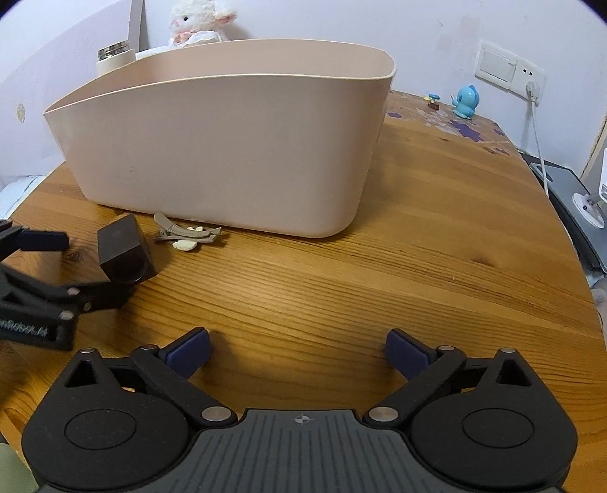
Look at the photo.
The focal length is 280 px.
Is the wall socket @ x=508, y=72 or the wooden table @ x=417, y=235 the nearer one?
The wooden table
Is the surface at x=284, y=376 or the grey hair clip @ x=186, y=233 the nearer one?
The surface at x=284, y=376
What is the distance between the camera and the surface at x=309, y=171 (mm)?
149 mm
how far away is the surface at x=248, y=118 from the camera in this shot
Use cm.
12.6 cm
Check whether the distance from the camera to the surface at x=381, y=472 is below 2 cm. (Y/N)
N
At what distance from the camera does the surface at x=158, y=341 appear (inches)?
6.0 in
